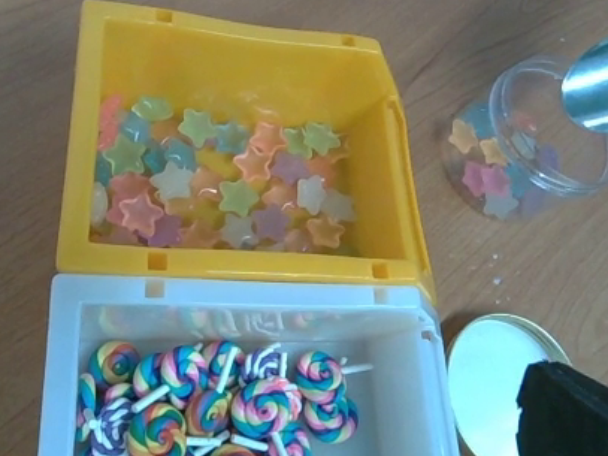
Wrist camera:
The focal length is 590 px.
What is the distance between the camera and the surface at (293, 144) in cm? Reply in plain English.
The surface at (293, 144) appears at a camera distance of 32.8 cm.

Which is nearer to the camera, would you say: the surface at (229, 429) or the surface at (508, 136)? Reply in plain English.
Between the surface at (229, 429) and the surface at (508, 136), the lens is nearest to the surface at (229, 429).

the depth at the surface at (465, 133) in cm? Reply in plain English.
From where the picture was taken, the surface at (465, 133) is about 36.8 cm away.

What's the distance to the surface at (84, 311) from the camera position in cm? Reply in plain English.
The surface at (84, 311) appears at a camera distance of 19.8 cm.

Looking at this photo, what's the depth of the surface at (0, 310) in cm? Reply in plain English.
Seen from the camera, the surface at (0, 310) lies at a depth of 25.3 cm.

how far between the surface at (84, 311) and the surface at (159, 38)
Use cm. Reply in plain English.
The segment joining the surface at (84, 311) and the surface at (159, 38) has a length of 12.5 cm.

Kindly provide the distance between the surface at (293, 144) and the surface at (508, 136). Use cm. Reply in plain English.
In the real scene, the surface at (293, 144) and the surface at (508, 136) are separated by 11.9 cm, point to point.

